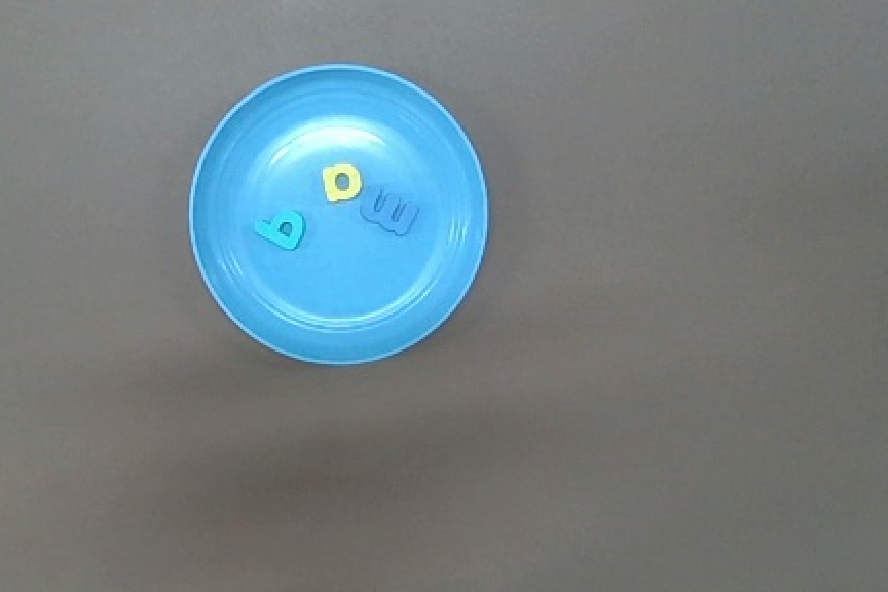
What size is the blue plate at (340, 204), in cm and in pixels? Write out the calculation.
Actual size ~ 19.7 cm
Opposite edges: (233, 320), (444, 109)
Size in pixels = sqrt((444 - 233)**2 + (320 - 109)**2) = 298 px
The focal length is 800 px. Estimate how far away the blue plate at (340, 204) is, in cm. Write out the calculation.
Distance from the camera = focal length * actual size / size in pixels = 800 * 19.7 / 298 = 52.9 cm
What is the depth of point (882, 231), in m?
0.556
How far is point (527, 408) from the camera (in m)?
0.581
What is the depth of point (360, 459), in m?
0.588
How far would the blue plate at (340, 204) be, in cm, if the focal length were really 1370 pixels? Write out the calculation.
Distance from the camera = focal length * actual size / size in pixels = 1370 * 19.7 / 298 = 90.6 cm
